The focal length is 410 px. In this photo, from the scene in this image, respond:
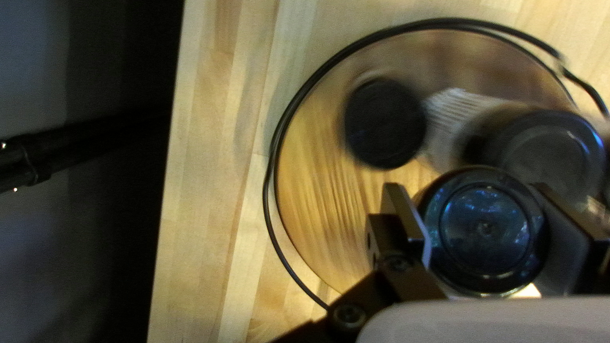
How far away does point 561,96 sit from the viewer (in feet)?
0.927

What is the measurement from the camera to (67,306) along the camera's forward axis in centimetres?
52.0

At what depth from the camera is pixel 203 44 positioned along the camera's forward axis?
1.064 ft

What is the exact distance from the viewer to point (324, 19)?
1.012ft

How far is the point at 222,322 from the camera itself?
40.2cm

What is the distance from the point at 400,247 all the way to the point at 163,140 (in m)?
0.610

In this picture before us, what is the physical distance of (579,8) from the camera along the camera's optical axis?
28.8 centimetres

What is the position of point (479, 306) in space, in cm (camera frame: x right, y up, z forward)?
(3.4, -2.6, 8.0)

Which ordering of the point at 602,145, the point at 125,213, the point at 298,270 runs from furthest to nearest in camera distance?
the point at 125,213 → the point at 298,270 → the point at 602,145

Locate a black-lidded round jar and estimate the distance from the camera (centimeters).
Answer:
(484, 229), 14.3 centimeters

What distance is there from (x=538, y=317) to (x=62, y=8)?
0.488m

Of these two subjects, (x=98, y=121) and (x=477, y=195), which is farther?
(x=98, y=121)

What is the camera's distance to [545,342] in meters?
0.072

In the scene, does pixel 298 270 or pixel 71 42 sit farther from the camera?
pixel 71 42

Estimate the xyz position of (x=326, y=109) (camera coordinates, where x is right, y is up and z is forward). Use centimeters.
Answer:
(1.5, 4.6, 30.2)

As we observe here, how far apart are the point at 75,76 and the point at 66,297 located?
10.93 inches

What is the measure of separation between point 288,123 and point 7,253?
332 mm

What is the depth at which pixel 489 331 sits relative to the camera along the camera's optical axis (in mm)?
74
